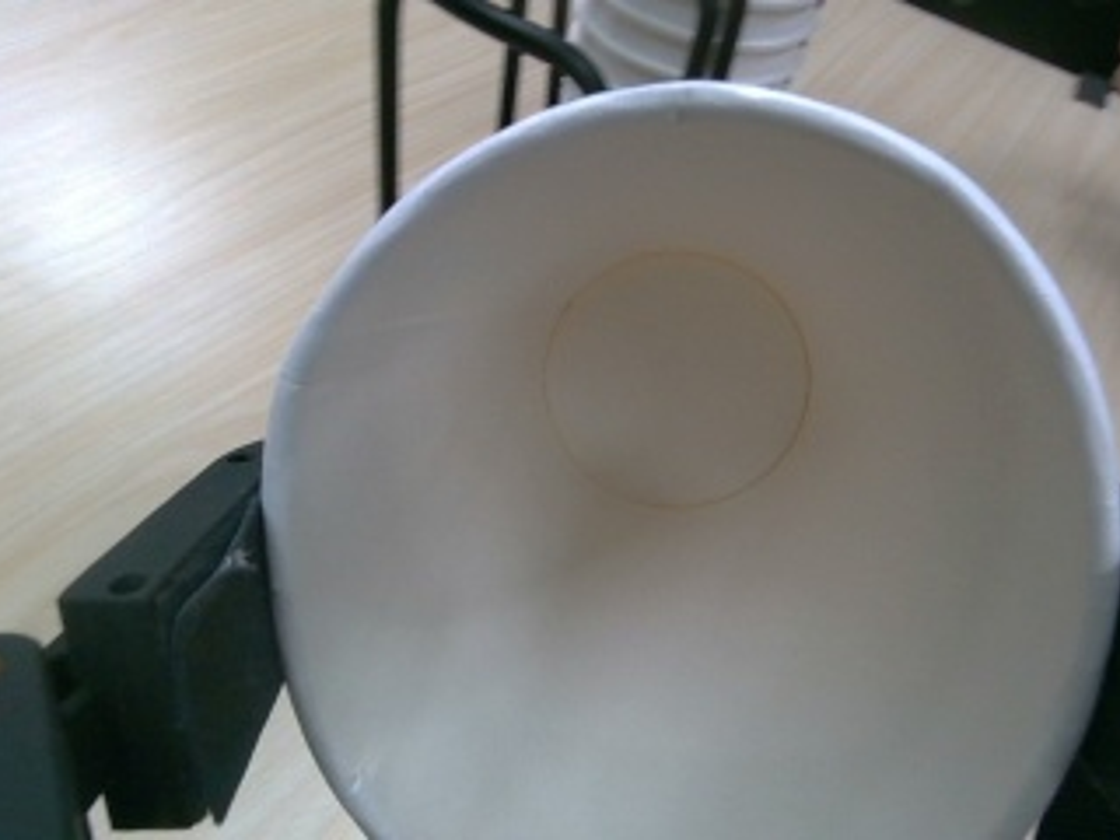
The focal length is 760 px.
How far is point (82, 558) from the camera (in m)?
0.211
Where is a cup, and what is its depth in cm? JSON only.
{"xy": [673, 456], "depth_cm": 11.5}
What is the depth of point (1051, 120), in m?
0.470
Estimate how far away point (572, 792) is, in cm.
8.6
